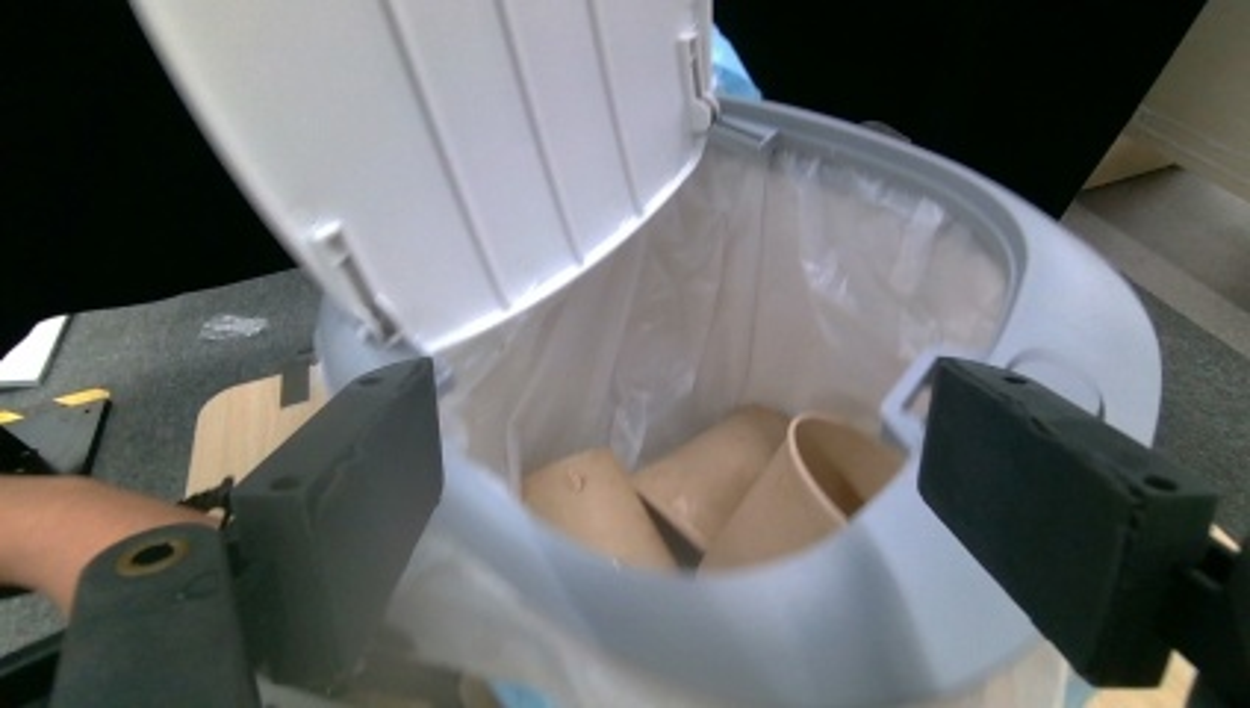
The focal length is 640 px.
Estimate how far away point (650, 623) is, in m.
0.115
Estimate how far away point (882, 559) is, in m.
0.117
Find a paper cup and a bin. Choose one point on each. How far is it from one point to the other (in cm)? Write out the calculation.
Paper cup: pixel (579, 494), depth ≈ 29.0 cm
Bin: pixel (762, 266), depth ≈ 28.3 cm
Difference in the image plane ≈ 13.0 cm
Depth difference = 29.0 − 28.3 = 0.7 cm
Distance = √(difference in the image plane² + depth difference²) = √(13.0² + 0.7²) = 13.0 cm
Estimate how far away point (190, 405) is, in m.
1.372
